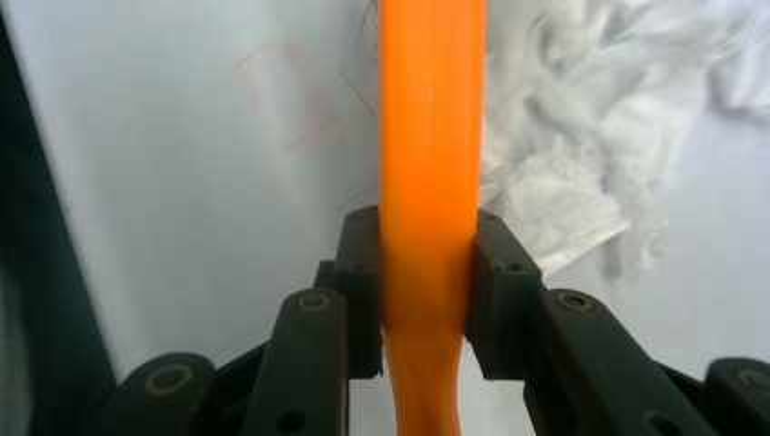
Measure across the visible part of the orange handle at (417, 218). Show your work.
Actual size ~ 2.1 cm
Edge pixels: (382, 218), (474, 218)
Apparent size = 474 - 382 = 92 px
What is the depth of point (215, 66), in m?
0.17
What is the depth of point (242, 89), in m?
0.17
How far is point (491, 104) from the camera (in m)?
0.17
